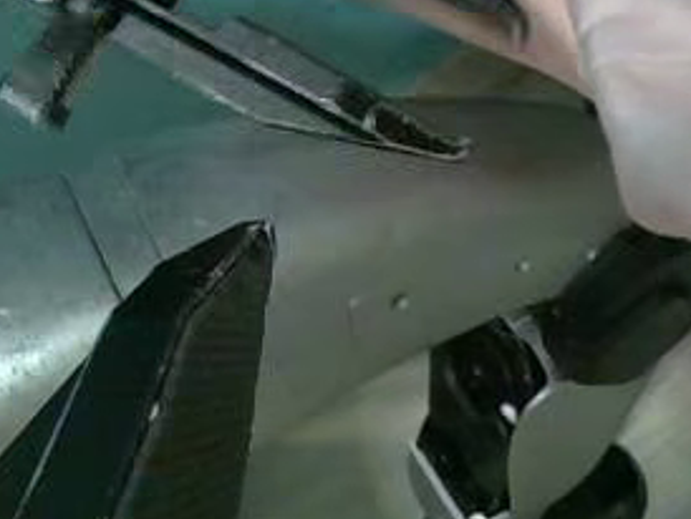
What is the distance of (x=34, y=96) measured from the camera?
0.190 metres

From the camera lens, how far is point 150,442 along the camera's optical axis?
3.26 inches

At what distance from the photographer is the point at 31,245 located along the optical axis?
268mm

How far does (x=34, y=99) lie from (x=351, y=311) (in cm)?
14.0

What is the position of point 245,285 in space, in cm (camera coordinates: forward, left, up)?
(10.6, 1.0, -0.2)

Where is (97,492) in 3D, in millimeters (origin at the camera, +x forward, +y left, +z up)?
(79, 17, -16)

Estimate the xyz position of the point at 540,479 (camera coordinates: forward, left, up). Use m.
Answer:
(0.465, -0.087, -0.098)

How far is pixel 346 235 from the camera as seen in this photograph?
0.295 meters

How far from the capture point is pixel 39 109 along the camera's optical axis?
0.631 ft

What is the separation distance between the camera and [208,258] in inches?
4.13

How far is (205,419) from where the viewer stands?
3.64 inches

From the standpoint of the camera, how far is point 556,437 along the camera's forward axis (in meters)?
0.438

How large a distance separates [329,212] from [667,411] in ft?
1.399

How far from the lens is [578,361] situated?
37.9 cm
